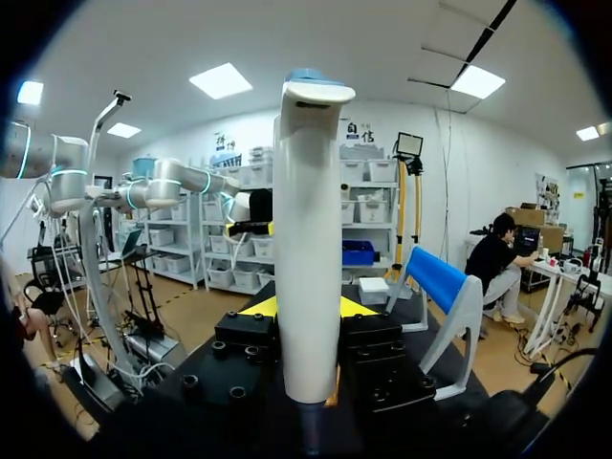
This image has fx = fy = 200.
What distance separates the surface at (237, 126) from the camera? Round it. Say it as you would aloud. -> two hundred seventy-two centimetres
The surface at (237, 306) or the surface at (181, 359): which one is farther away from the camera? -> the surface at (237, 306)
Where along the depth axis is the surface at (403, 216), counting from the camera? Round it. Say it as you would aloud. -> one hundred eighty-one centimetres
